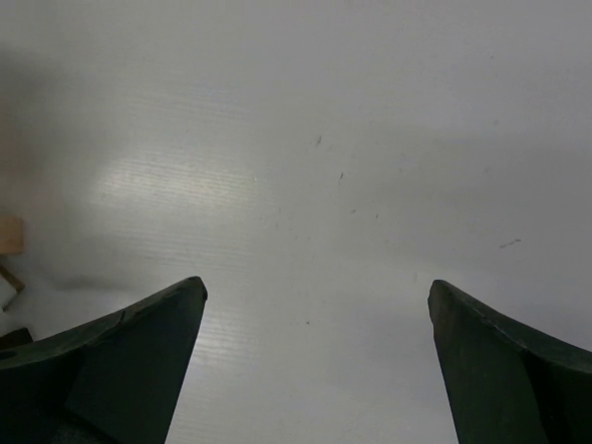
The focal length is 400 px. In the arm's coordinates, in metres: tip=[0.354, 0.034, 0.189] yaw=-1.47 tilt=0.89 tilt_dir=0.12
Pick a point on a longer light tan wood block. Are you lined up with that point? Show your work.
Longer light tan wood block: pixel (12, 238)
Where the gripper would land if lowered straight down: (330, 264)
Error right in the image ≈ -0.264 m
Error up in the image ≈ 0.022 m
Image right, in the arm's axes = (cos(yaw), sin(yaw)) = (cos(-1.47), sin(-1.47)) = (0.101, -0.995)
Image up, in the arm's axes = (-sin(yaw), cos(yaw)) = (0.995, 0.101)
Move = error right × image right + error up × image up = -0.264 × (0.101, -0.995) + 0.022 × (0.995, 0.101) = (-0.005, 0.265) m
Goal = tip + move = (0.354, 0.034) + (-0.005, 0.265) = (0.349, 0.299) m
Length of the move = √((-0.005)² + 0.265²) = 0.265 m
Lined up (within 0.02 m)? 0.265 ≥ 0.02, so no
